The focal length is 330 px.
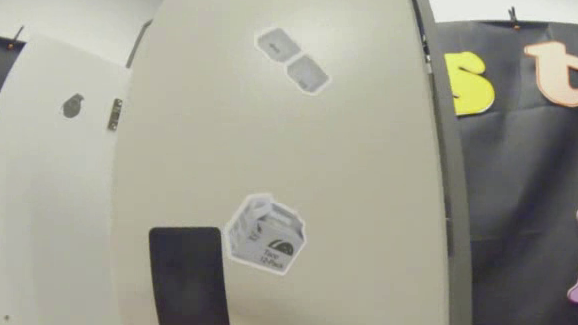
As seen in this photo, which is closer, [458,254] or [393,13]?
[458,254]

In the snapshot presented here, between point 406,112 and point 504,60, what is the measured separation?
2.551ft

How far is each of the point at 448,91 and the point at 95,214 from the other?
50.9 cm

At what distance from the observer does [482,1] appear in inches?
34.25

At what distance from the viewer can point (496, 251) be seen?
62.9 centimetres

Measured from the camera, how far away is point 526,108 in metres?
0.678

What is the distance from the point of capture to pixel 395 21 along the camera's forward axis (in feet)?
0.965

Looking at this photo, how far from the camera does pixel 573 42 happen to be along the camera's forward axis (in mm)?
647

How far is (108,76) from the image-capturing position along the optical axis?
0.484m

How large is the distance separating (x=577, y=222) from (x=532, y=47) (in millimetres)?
614

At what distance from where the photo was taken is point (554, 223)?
570mm

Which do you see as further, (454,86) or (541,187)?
(454,86)

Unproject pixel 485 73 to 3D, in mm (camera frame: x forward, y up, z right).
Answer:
(768, 319, 534)

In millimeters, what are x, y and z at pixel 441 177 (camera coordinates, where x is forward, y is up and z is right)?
(250, -11, 128)

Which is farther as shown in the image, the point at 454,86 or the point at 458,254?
the point at 454,86

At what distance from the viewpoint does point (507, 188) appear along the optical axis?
650mm

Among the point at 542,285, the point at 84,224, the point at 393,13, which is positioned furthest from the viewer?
the point at 542,285

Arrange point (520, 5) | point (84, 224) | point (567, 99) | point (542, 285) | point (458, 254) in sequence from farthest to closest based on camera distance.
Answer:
1. point (520, 5)
2. point (567, 99)
3. point (542, 285)
4. point (84, 224)
5. point (458, 254)

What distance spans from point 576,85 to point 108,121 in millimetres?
1112

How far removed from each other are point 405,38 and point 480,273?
0.664 m

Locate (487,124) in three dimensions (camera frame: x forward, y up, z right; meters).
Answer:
(0.723, 0.135, 0.506)

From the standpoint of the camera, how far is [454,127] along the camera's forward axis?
0.260 metres

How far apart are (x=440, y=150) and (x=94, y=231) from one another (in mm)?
486
